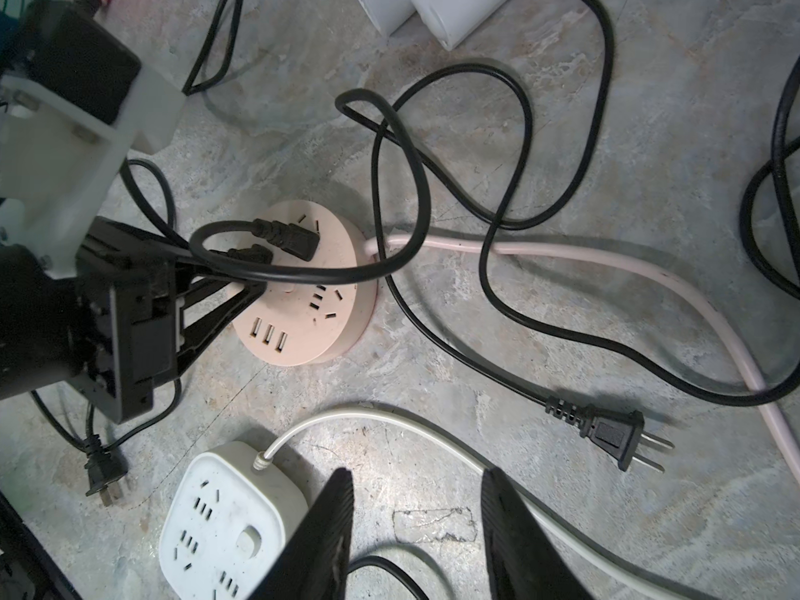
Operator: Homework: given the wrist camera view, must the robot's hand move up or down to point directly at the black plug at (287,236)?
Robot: up
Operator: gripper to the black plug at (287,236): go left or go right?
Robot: left
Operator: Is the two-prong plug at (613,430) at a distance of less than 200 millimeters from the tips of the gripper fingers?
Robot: Yes.
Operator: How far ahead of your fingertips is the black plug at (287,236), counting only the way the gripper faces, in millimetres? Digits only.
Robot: 145
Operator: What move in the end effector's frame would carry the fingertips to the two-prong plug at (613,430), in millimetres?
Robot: 105 right, 49 down, 67 forward
